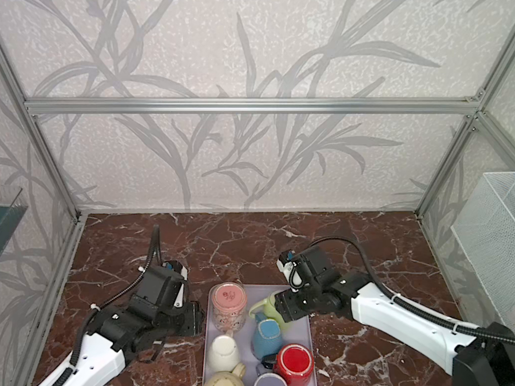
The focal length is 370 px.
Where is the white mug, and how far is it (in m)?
(224, 353), 0.815 m
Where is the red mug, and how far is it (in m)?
(294, 363), 0.825 m
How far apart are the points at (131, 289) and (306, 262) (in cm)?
32.6
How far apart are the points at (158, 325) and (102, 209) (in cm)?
78.7
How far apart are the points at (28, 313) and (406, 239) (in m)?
1.158
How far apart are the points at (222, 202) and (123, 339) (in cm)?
80.0
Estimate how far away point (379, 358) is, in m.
0.918
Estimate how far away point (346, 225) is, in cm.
121.3
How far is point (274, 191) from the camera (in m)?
1.229
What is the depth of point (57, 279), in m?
1.114
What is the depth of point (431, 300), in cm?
102.6
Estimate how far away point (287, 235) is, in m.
1.181
